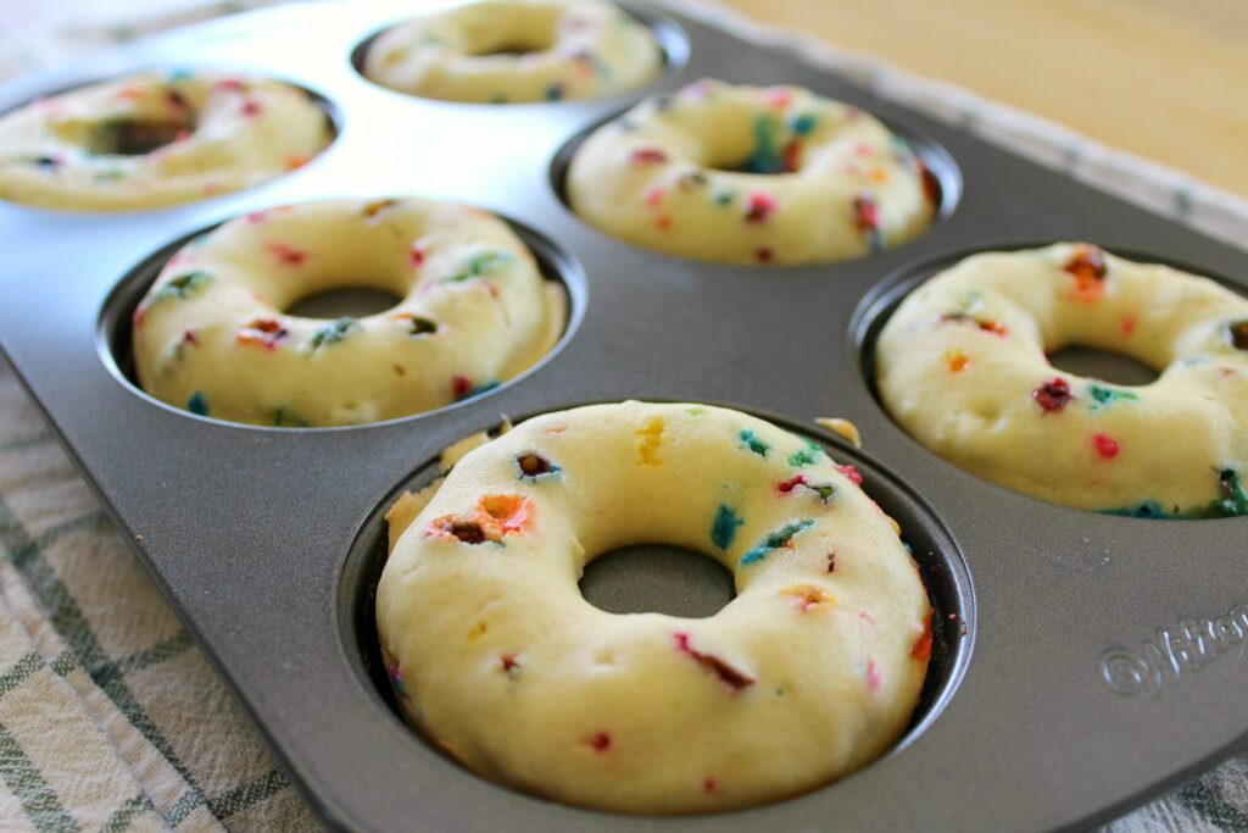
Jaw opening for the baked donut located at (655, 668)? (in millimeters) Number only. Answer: 74
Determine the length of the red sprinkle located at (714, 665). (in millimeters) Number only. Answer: 12
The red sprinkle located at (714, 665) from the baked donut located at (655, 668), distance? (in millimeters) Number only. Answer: 8
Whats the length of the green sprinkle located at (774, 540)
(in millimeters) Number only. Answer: 12
